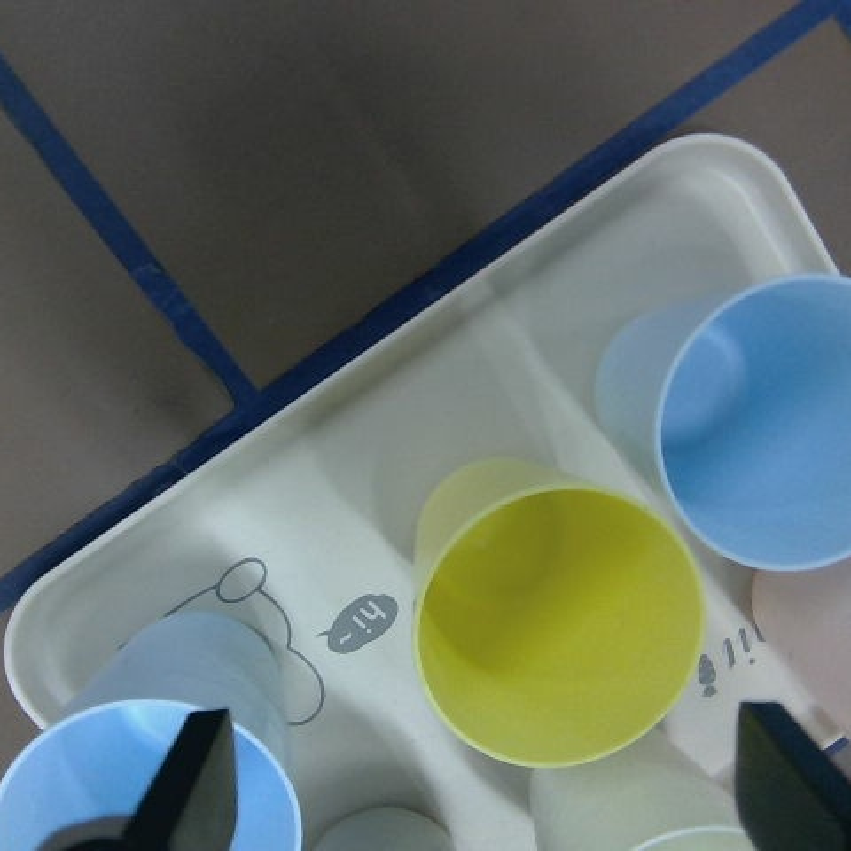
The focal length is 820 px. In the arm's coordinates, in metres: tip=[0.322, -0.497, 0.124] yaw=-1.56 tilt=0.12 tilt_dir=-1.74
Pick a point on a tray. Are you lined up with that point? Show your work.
Tray: at (282, 536)
Spot straight below the gripper: (413, 548)
Offset right in the image ~ -0.045 m
Offset up in the image ~ 0.006 m
Image right, in the arm's axes = (cos(yaw), sin(yaw)) = (cos(-1.56), sin(-1.56)) = (0.011, -1.000)
Image up, in the arm's axes = (-sin(yaw), cos(yaw)) = (1.000, 0.011)
Move = offset right * image right + offset up * image up = -0.045 * (0.011, -1.000) + 0.006 * (1.000, 0.011) = (0.006, 0.045) m
New position = tip + move = (0.322, -0.497) + (0.006, 0.045) = (0.328, -0.452) m
Distance to move = sqrt(0.006**2 + 0.045**2) = 0.045 m
Lined up (within 0.02 m)? 0.045 >= 0.02, so no
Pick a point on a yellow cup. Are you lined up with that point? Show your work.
Yellow cup: at (559, 607)
Spot straight below the gripper: (413, 548)
Offset right in the image ~ 0.044 m
Offset up in the image ~ -0.015 m
Image right, in the arm's axes = (cos(yaw), sin(yaw)) = (cos(-1.56), sin(-1.56)) = (0.011, -1.000)
Image up, in the arm's axes = (-sin(yaw), cos(yaw)) = (1.000, 0.011)
Move = offset right * image right + offset up * image up = 0.044 * (0.011, -1.000) + (-0.015) * (1.000, 0.011) = (-0.015, -0.044) m
New position = tip + move = (0.322, -0.497) + (-0.015, -0.044) = (0.307, -0.541) m
Distance to move = sqrt((-0.015)**2 + (-0.044)**2) = 0.046 m
Lined up (within 0.02 m)? 0.046 >= 0.02, so no
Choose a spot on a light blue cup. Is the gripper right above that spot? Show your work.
Light blue cup: at (779, 403)
Spot straight below the gripper: (413, 548)
Offset right in the image ~ 0.114 m
Offset up in the image ~ 0.049 m
Image right, in the arm's axes = (cos(yaw), sin(yaw)) = (cos(-1.56), sin(-1.56)) = (0.011, -1.000)
Image up, in the arm's axes = (-sin(yaw), cos(yaw)) = (1.000, 0.011)
Move = offset right * image right + offset up * image up = 0.114 * (0.011, -1.000) + 0.049 * (1.000, 0.011) = (0.050, -0.113) m
New position = tip + move = (0.322, -0.497) + (0.050, -0.113) = (0.372, -0.610) m
Distance to move = sqrt(0.050**2 + (-0.113)**2) = 0.124 m
Lined up (within 0.02 m)? 0.124 >= 0.02, so no
